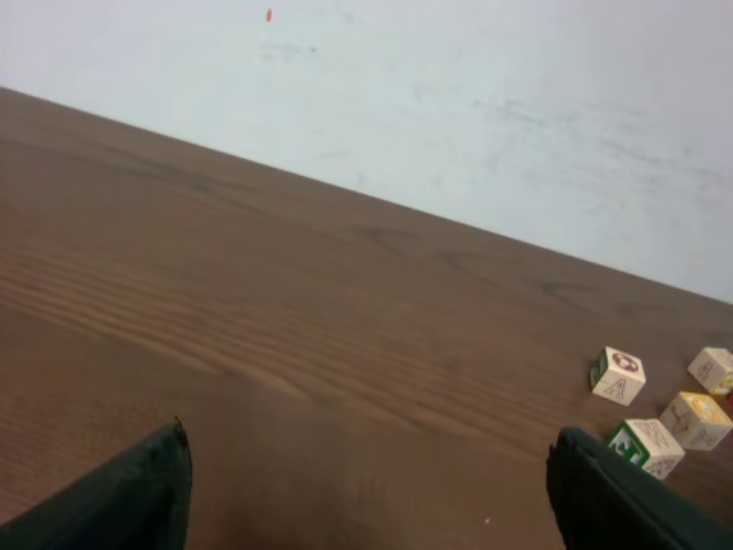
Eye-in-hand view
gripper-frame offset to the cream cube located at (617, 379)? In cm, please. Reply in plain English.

The TCP reaches the cream cube located at (617, 379) after a tool-frame translation of 19.1 centimeters to the right, 17.0 centimeters down and 23.9 centimeters forward.

